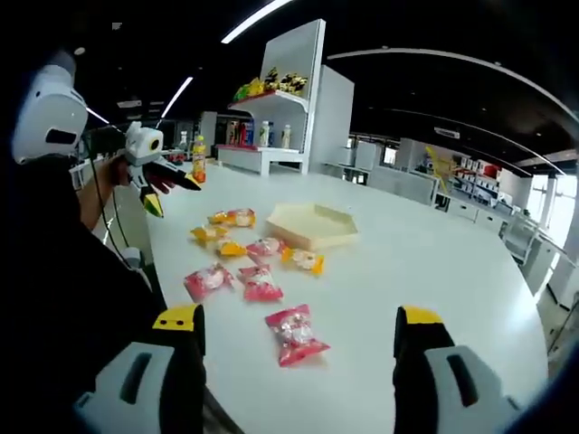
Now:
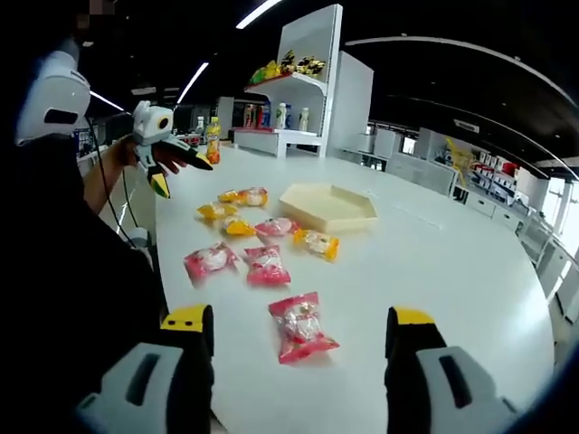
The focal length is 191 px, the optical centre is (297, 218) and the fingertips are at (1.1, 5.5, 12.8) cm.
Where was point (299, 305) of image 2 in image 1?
[292, 316]
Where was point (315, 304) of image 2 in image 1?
[306, 314]
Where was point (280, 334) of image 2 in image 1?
[277, 342]
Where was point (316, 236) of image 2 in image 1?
[302, 254]
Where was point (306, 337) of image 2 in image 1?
[301, 343]
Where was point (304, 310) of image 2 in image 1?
[297, 320]
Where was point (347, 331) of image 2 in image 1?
[337, 336]
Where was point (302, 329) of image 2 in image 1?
[297, 336]
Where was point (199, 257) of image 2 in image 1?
[199, 277]
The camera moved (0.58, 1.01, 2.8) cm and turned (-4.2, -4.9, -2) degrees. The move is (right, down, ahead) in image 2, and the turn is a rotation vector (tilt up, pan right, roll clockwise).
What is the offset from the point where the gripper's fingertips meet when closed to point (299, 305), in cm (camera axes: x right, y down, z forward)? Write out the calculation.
Match in image 1: (292, 316)
Lens distortion: small
Corrected for the turn = (292, 316) rotated by (4.2, 4.9, 2) degrees = (305, 299)
Disparity in x = 305 − 299 = 6 px, too small to triangulate
Depth ≈ 16.8 cm
Right of the camera ≈ 0.2 cm
Down from the camera ≈ 8.2 cm
From the fingertips = (right, down, depth) − fingertips = (0.2, 8.2, 16.8) − (1.1, 5.5, 12.8) = (-0.9, 2.7, 4.0) cm
Between the fingers? no
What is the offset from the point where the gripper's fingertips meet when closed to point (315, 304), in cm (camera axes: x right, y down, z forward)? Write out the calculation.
Match in image 1: (306, 314)
Lens distortion: small
Corrected for the turn = (306, 314) rotated by (4.2, 4.9, 2) degrees = (319, 298)
Disparity in y = 298 − 304 = -6 px, too small to triangulate
Depth ≈ 17.5 cm
Right of the camera ≈ 1.7 cm
Down from the camera ≈ 8.5 cm
From the fingertips = (right, down, depth) − fingertips = (1.7, 8.5, 17.5) − (1.1, 5.5, 12.8) = (0.6, 3.0, 4.7) cm
Between the fingers? no
